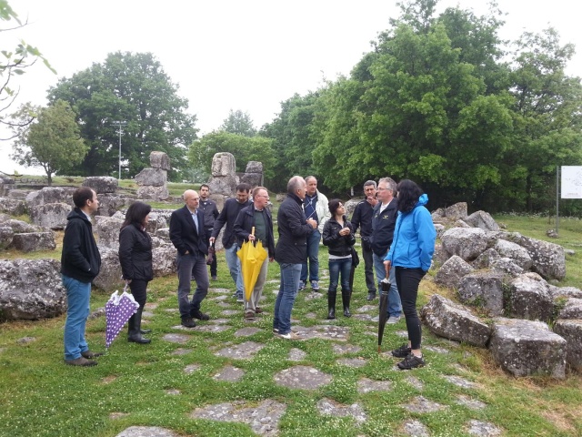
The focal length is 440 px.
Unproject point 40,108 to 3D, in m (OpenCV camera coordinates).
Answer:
(-18.82, -8.23, 32.72)

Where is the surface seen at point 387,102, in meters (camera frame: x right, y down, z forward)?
(5.49, -6.57, 24.69)

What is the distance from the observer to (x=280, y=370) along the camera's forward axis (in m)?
5.18

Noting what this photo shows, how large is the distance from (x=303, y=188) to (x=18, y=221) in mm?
12027

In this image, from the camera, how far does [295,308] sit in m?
7.98

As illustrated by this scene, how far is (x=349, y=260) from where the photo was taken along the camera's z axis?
7.28 metres

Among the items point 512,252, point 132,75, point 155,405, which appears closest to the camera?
point 155,405

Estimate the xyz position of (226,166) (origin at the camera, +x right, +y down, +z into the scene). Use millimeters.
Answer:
(-3323, -2710, 22578)

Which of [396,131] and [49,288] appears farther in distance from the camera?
[396,131]

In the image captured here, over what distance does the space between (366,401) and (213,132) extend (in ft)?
130

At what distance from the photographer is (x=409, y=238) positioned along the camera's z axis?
5371mm

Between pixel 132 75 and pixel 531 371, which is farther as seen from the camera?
pixel 132 75

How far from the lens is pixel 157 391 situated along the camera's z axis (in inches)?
180

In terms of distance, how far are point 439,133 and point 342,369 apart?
2030cm

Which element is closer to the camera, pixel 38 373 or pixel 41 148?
pixel 38 373

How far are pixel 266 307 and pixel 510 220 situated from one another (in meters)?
20.8

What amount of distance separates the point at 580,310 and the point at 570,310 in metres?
0.14

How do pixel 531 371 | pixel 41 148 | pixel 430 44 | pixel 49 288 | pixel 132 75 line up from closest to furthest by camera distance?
pixel 531 371 < pixel 49 288 < pixel 430 44 < pixel 41 148 < pixel 132 75

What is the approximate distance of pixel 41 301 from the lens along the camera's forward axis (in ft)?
23.2

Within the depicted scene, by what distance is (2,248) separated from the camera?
40.6 feet

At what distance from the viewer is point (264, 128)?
52.3 metres

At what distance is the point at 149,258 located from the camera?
6301mm

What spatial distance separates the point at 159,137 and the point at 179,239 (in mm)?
46445
